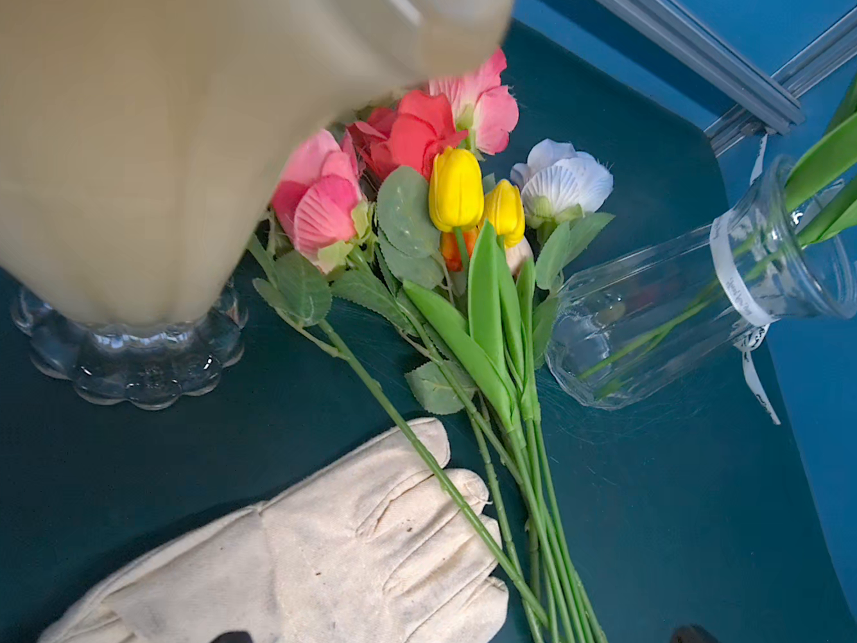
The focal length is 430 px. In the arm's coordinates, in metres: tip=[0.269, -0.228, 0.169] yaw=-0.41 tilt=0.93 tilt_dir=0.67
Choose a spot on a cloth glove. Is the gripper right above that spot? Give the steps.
Cloth glove: at (347, 570)
Going straight down, the gripper lands at: (306, 575)
Offset right in the picture ≈ 0.021 m
Offset up in the picture ≈ 0.002 m
Picture right, in the arm's axes = (cos(yaw), sin(yaw)) = (cos(-0.41), sin(-0.41)) = (0.917, -0.399)
Picture up, in the arm's axes = (-sin(yaw), cos(yaw)) = (0.399, 0.917)
Move = offset right × picture right + offset up × picture up = 0.021 × (0.917, -0.399) + 0.002 × (0.399, 0.917) = (0.020, -0.007) m
Goal = tip + move = (0.269, -0.228) + (0.020, -0.007) = (0.289, -0.235) m
Length of the move = √(0.020² + (-0.007)²) = 0.021 m
Lined up (within 0.02 m)? 0.021 ≥ 0.02, so no
